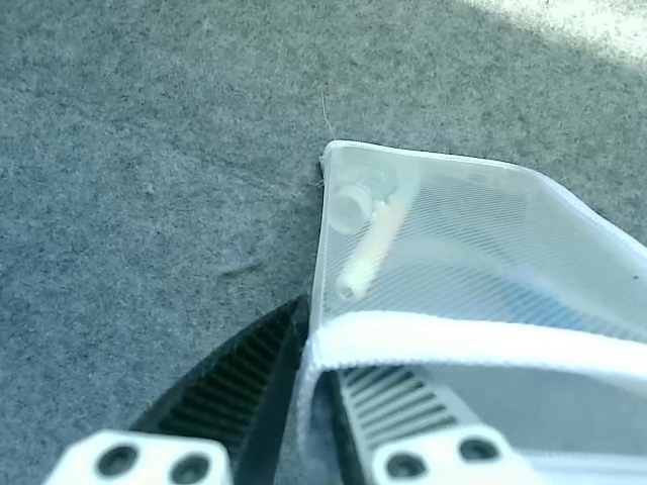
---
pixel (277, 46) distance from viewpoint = 29 cm
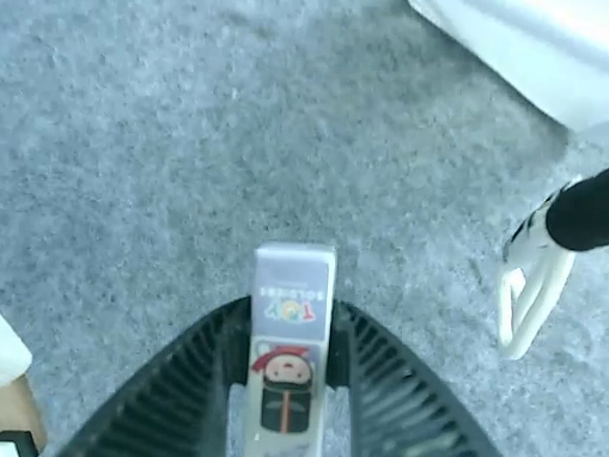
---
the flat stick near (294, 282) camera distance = 11 cm
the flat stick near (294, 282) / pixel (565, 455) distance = 18 cm
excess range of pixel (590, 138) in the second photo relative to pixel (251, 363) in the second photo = 16 cm
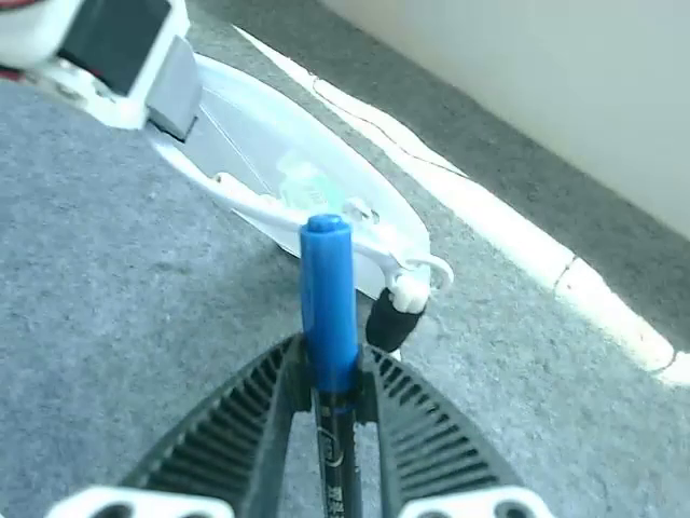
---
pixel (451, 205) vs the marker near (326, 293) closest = the marker near (326, 293)
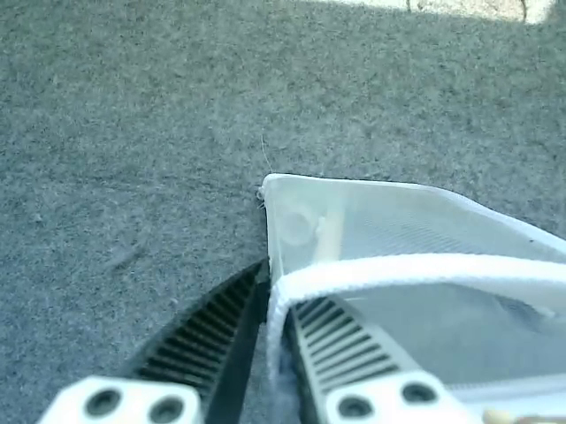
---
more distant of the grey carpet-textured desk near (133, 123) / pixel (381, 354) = the grey carpet-textured desk near (133, 123)
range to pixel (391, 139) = 30 cm
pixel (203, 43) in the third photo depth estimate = 54 cm
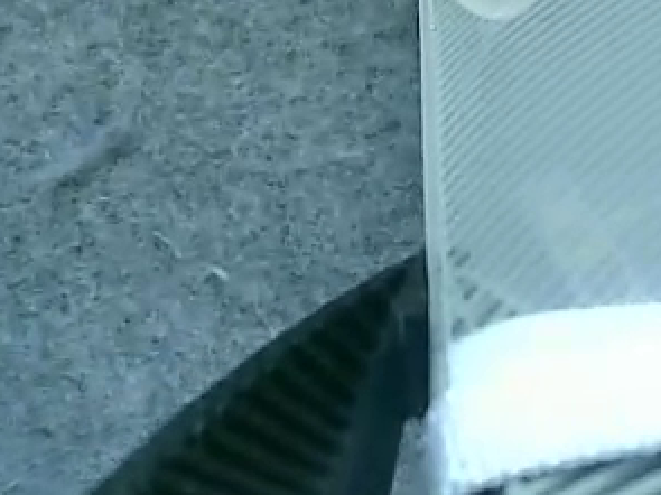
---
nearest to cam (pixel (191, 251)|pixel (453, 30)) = pixel (453, 30)
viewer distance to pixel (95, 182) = 29 cm
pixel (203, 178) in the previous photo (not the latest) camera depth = 30 cm
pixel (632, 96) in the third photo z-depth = 40 cm
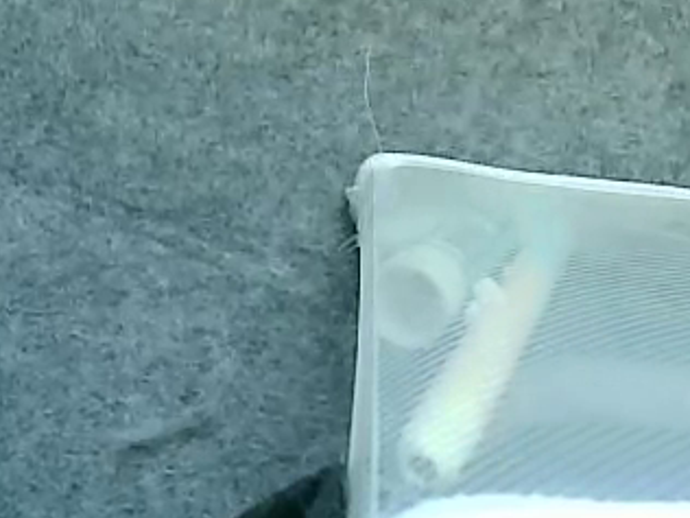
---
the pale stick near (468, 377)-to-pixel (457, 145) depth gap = 4 cm
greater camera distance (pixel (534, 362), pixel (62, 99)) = pixel (62, 99)
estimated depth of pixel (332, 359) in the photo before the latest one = 12 cm
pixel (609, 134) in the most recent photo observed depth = 29 cm
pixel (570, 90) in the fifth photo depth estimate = 24 cm
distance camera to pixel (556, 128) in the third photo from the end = 30 cm
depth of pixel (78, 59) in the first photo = 29 cm
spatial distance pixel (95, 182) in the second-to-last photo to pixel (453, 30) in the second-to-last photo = 11 cm
